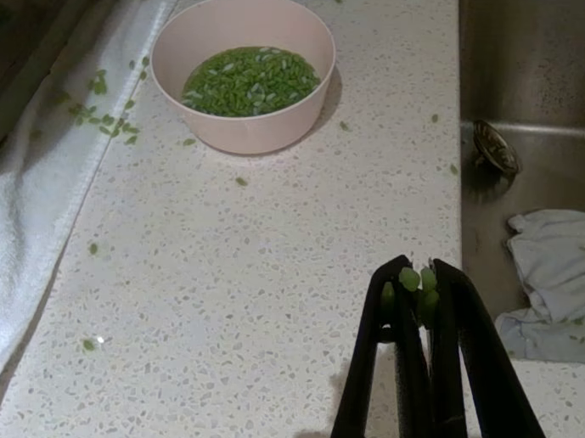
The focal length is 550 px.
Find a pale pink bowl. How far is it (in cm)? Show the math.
Position in the image: (236, 20)
Opposite edges: (154, 44), (325, 96)
Size in pixels = √((325 − 154)² + (96 − 44)²) = 179 px
Real size ≈ 12.3 cm
Distance from the camera = focal length × real size ÷ size in pixels = 550 × 12.3 ÷ 179 = 37.8 cm
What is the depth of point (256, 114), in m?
0.375
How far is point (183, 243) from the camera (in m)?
0.356
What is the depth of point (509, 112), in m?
0.667
